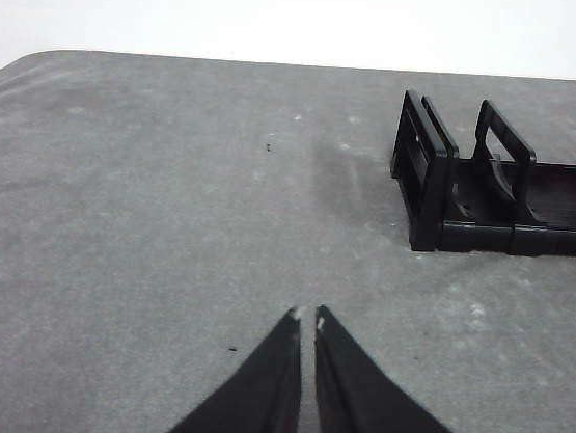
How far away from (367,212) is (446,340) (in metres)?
0.134

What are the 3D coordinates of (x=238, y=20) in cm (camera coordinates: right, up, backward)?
(-7.1, 28.2, -67.8)

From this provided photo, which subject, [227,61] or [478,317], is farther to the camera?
[227,61]

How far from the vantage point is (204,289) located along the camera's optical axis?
29.8 centimetres

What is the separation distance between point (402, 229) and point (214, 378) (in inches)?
7.26

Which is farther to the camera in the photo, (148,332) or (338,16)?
(338,16)

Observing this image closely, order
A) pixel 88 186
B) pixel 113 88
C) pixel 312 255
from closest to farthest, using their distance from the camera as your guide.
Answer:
pixel 312 255 → pixel 88 186 → pixel 113 88

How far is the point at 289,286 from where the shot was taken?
0.303 m

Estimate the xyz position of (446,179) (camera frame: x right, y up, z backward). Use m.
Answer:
(0.105, 0.025, -0.308)

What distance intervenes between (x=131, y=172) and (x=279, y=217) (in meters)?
0.143

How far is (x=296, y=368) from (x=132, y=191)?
0.318 meters

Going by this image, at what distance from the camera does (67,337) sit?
26.3 centimetres

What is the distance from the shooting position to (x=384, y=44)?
0.690 metres

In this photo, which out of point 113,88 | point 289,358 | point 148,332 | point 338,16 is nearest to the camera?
point 289,358

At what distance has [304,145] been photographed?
0.475 m

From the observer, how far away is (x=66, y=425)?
22.2cm

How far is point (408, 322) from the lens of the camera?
280 millimetres

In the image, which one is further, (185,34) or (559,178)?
(185,34)

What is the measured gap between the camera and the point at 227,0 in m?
0.665

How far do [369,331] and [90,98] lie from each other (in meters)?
0.442

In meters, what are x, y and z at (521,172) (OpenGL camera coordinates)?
(0.165, 0.031, -0.327)

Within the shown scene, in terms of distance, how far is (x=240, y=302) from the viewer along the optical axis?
0.949 ft

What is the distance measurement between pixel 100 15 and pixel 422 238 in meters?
0.586
